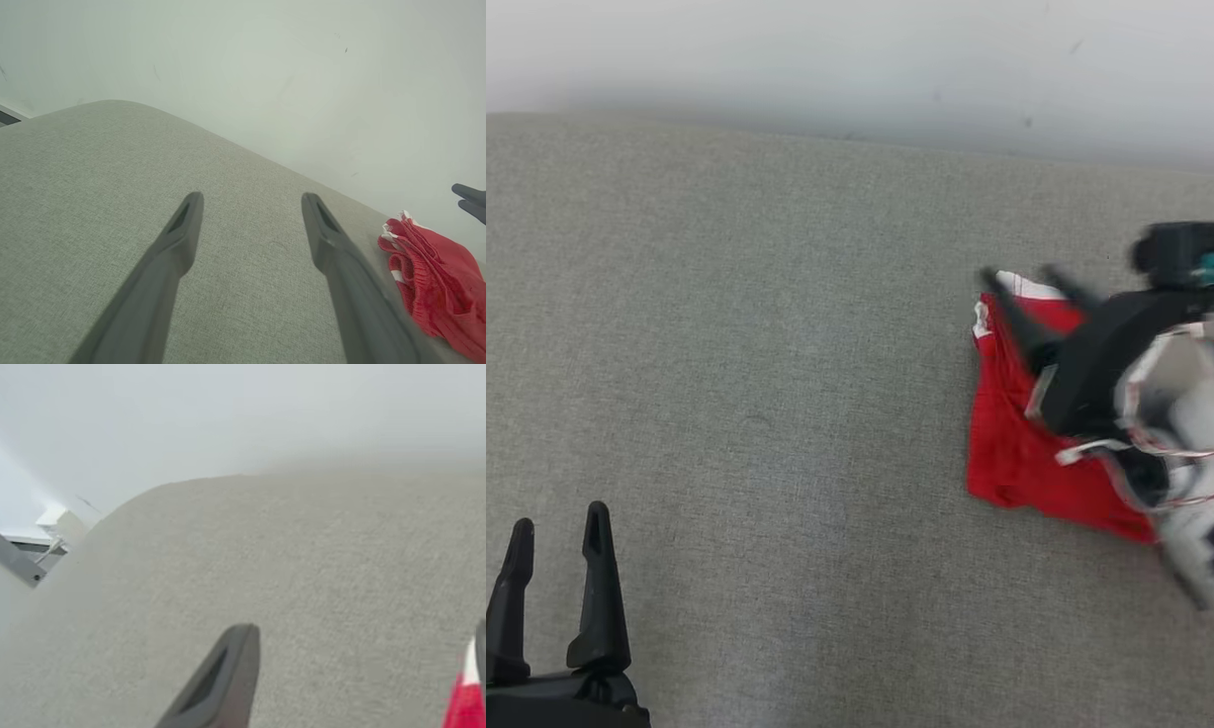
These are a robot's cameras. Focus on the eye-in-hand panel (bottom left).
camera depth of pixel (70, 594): 18.9 in.
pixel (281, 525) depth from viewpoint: 16.1 in.
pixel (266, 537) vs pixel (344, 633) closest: Pixel (344, 633).
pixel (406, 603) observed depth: 11.2 in.
